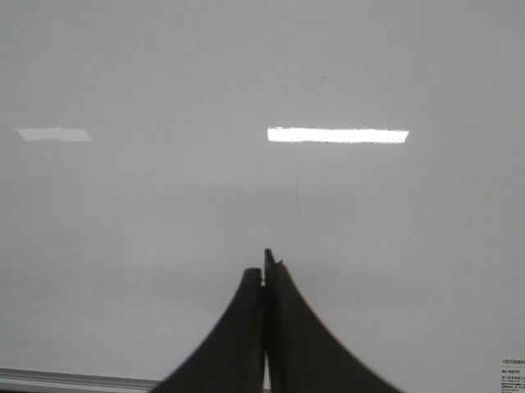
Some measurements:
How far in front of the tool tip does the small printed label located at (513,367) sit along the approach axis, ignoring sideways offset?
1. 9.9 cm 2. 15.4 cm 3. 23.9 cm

2

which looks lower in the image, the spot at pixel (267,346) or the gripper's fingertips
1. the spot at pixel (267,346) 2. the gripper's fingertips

1

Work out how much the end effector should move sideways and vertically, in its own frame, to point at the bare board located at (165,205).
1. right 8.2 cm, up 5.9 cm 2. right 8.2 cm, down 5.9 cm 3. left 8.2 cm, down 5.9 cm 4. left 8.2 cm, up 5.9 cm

3

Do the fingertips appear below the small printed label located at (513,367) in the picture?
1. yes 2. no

2

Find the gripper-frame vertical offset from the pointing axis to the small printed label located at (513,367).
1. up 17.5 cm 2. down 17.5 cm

2

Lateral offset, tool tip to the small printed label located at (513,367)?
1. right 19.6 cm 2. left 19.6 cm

1

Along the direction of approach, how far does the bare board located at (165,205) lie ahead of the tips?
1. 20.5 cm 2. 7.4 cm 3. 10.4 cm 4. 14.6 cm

1

